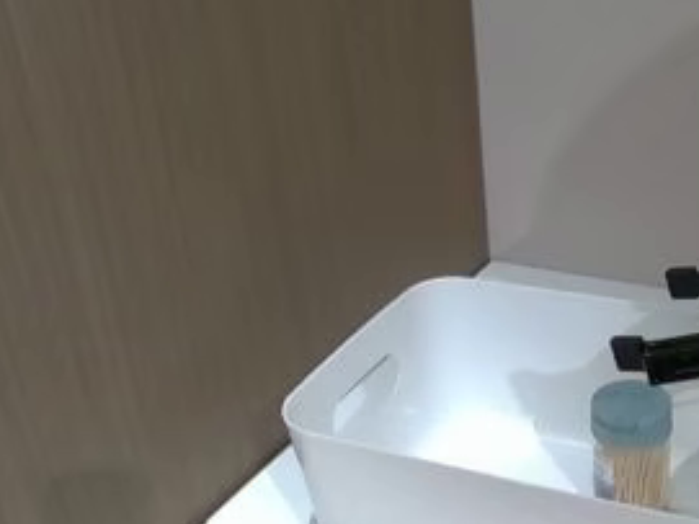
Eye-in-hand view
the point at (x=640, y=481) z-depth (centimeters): 59.3
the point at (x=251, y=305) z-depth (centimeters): 69.2
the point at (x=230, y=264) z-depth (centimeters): 66.9
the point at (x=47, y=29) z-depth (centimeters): 53.2
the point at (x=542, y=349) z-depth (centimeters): 68.0
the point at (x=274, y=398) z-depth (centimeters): 73.1
